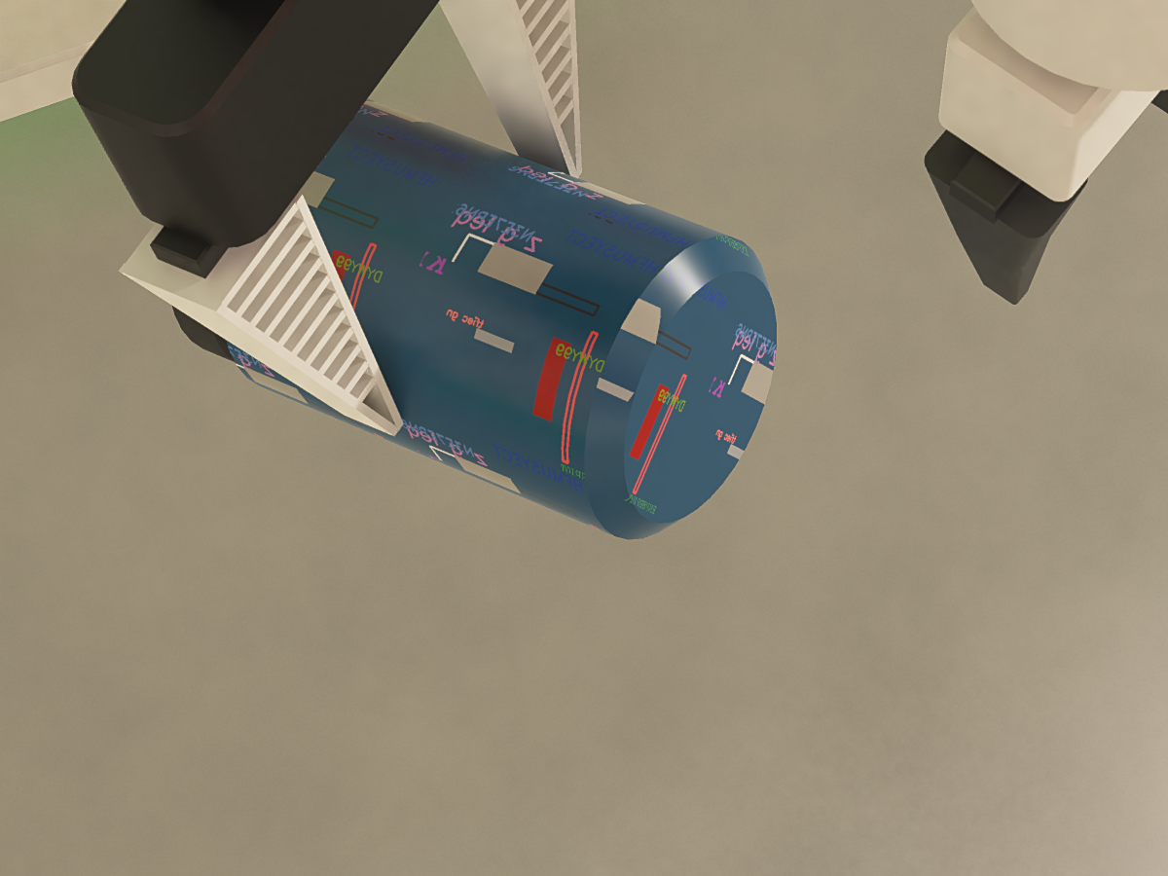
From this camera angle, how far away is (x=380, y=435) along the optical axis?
42.08 inches

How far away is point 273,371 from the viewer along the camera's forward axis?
1.069m

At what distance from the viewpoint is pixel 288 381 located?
1.069 m

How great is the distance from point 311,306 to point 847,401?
98.6cm

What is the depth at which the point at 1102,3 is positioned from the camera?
2.743ft

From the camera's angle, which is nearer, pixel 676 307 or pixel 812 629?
pixel 676 307

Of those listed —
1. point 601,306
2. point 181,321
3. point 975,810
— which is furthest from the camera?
point 975,810

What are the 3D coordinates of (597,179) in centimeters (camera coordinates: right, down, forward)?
(0.5, -10.7, 199.6)

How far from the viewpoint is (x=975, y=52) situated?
86.9 cm

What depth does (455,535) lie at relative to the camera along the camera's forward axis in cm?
195.2

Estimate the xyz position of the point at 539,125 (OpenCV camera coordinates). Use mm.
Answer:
(-10, -69, 1060)

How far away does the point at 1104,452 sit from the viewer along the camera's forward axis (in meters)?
1.965

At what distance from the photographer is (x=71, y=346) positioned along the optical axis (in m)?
1.973

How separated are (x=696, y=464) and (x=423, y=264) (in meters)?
0.074

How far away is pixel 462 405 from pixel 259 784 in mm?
905

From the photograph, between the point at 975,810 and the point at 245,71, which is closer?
the point at 245,71

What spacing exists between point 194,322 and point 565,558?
875 mm
